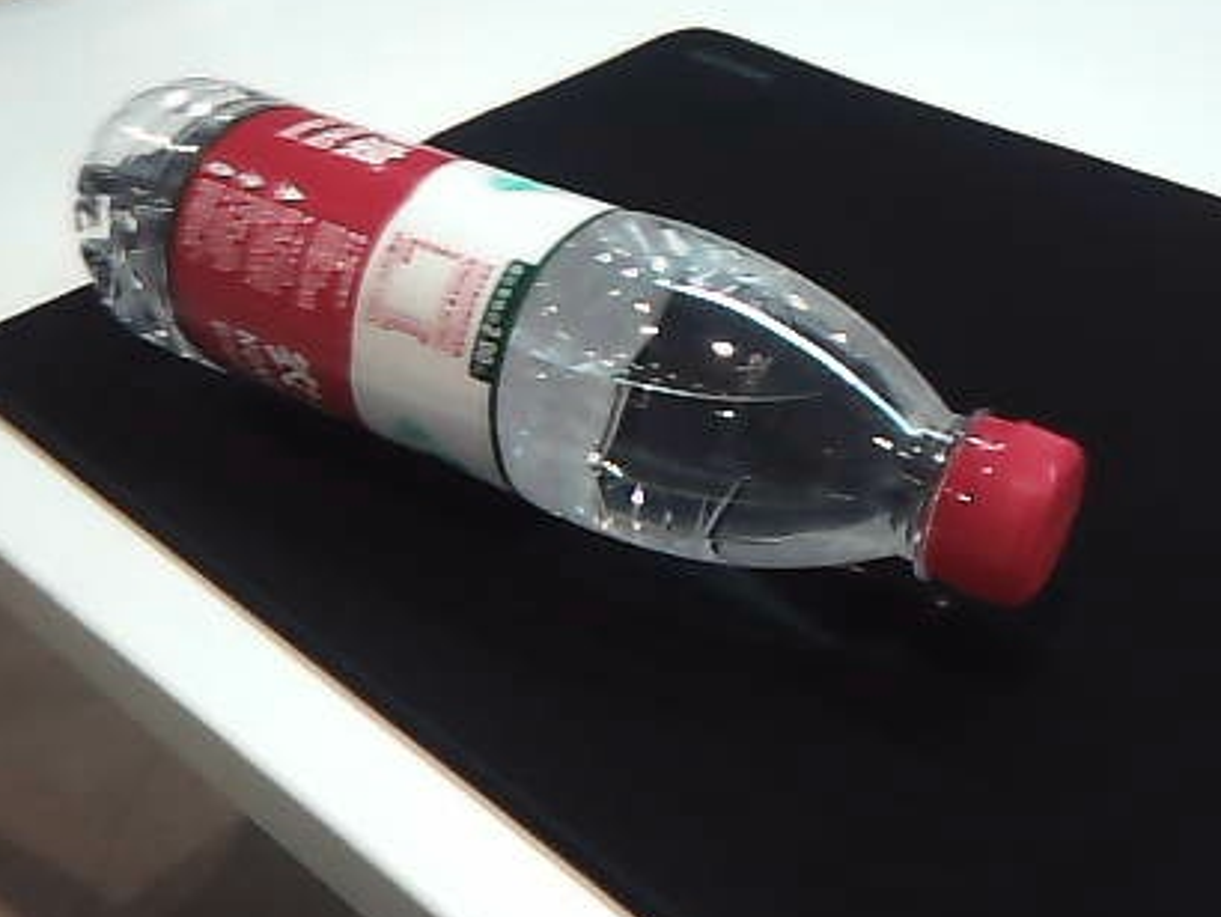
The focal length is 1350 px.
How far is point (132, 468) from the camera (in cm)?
30.6
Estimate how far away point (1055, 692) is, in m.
0.251
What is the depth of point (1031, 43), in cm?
48.7
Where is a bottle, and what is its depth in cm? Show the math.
Pixel: (600, 358)
Edges: (518, 493), (631, 211)
Apparent span = sqrt((631 - 518)**2 + (493 - 211)**2) = 304 px
Real span ~ 5.8 cm
Distance from the camera = focal length * real span / apparent span = 1350 * 5.8 / 304 = 25.8 cm
